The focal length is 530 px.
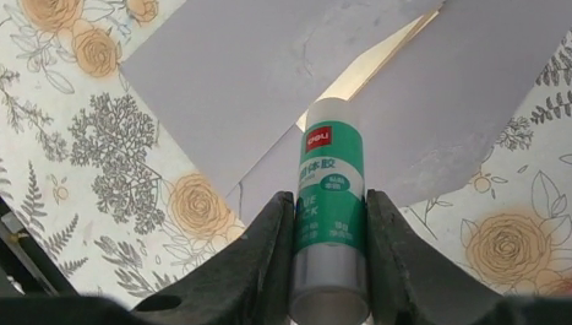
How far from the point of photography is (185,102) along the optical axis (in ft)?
0.985

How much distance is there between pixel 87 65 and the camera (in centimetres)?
31.3

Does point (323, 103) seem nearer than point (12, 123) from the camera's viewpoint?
Yes

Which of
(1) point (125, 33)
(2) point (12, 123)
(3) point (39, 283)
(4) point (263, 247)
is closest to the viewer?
(4) point (263, 247)

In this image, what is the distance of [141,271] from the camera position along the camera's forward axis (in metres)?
0.336

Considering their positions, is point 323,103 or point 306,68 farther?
point 306,68

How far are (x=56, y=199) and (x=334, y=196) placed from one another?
0.834 ft

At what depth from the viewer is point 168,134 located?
1.016 ft

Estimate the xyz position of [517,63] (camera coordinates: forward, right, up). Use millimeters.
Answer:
(251, 115, 49)

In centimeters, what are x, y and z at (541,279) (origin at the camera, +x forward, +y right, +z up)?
(27.3, 13.6, -6.2)

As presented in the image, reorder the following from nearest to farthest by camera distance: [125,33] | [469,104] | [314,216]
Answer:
1. [314,216]
2. [469,104]
3. [125,33]

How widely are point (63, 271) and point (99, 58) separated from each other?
13.9cm

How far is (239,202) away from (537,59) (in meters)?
0.176

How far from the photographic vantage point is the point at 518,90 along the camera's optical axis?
253 mm

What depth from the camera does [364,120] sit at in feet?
0.907

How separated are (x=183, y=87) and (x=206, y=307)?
9.38 inches

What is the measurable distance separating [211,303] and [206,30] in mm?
233

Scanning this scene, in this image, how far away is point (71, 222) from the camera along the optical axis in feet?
1.120

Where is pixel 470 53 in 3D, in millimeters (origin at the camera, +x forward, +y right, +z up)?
(255, 92, 54)

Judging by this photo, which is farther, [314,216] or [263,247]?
[314,216]

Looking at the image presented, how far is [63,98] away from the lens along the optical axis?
1.057ft

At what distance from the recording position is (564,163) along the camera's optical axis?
25.6 cm
